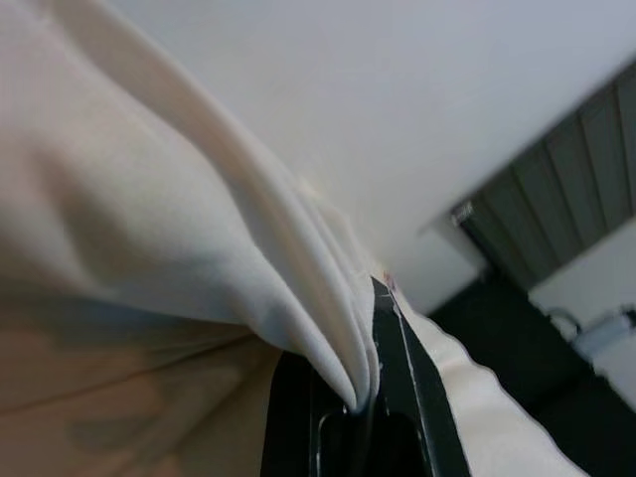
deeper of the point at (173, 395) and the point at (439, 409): The point at (173, 395)
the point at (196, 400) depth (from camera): 0.094 meters
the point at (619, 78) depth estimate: 1.020 meters
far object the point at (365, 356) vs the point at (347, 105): The point at (347, 105)
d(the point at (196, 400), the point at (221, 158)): 0.058 meters
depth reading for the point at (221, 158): 0.069 meters
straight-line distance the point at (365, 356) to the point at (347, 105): 0.862 meters
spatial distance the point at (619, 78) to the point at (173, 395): 1.290 meters
